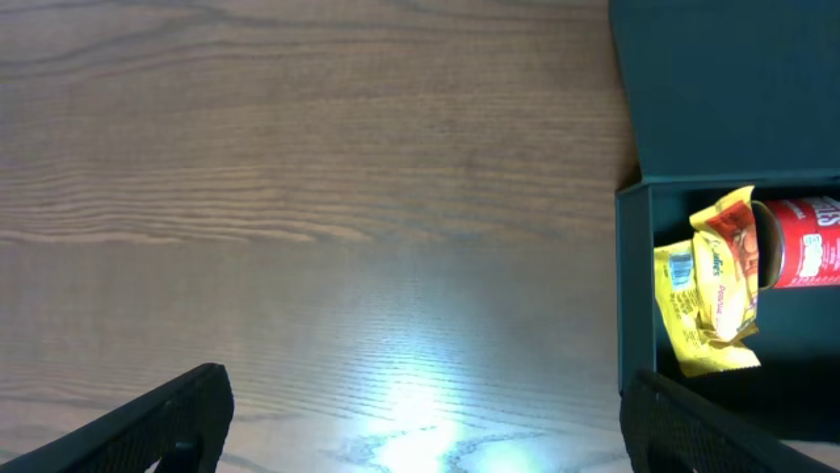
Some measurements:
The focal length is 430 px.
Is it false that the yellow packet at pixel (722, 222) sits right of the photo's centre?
No.
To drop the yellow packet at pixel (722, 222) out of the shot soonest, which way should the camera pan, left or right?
Left.
